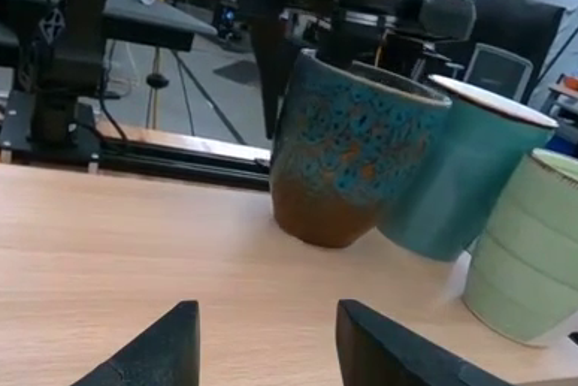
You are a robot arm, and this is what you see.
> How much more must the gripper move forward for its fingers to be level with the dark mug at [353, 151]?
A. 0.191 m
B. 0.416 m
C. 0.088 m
A
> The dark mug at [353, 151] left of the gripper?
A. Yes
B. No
B
